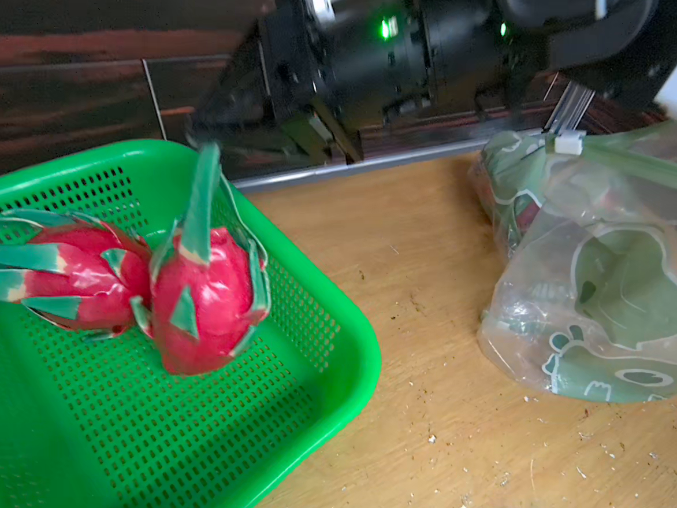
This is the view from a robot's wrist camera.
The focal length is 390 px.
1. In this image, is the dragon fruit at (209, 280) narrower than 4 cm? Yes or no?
No
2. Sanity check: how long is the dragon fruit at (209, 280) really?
About 16.5 cm
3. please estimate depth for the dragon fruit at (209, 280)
About 29.3 cm
